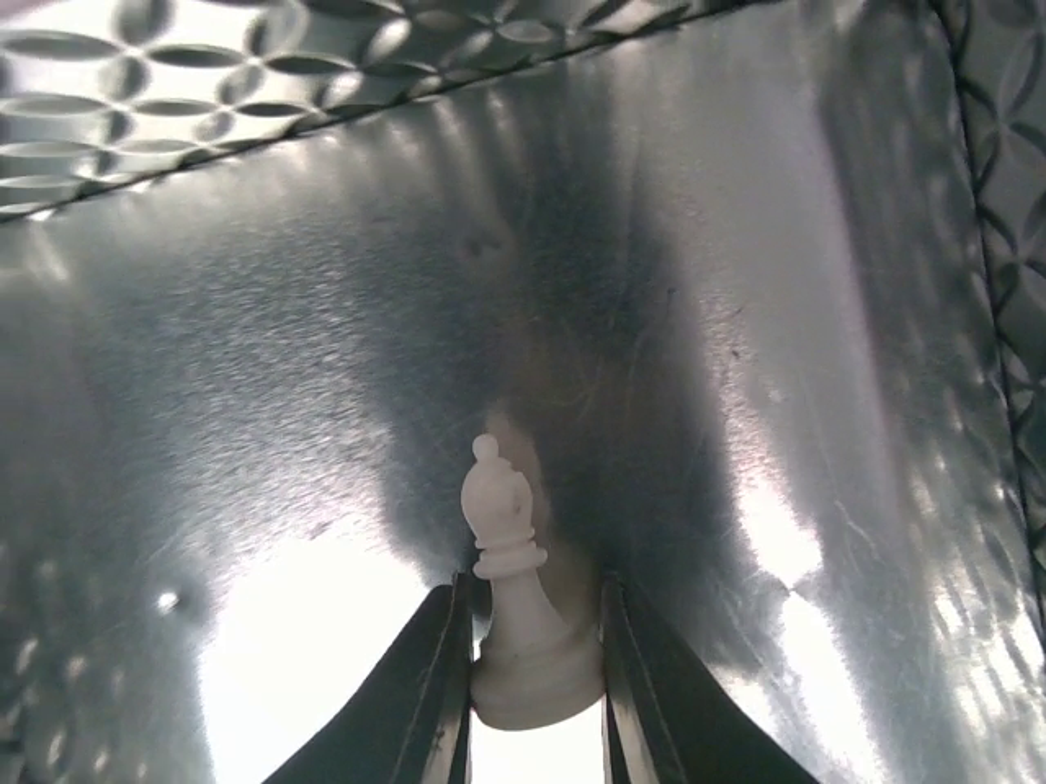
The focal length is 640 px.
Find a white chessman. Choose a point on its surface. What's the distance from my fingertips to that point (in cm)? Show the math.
Where the fingertips would meet: at (535, 616), depth ~ 9.6 cm
White chessman: at (540, 668), depth ~ 8.1 cm
Ahead = object depth - fingertip depth = 8.1 - 9.6 = -1.5 cm
Right of the fingertips ~ 0.0 cm
Down from the fingertips ~ 0.2 cm
Straight-line distance = sqrt(ahead**2 + right**2 + down**2) = sqrt((-1.5)**2 + 0.0**2 + 0.2**2) = 1.5 cm
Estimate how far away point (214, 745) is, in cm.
11.1
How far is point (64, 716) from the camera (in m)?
0.112
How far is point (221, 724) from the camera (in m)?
0.110
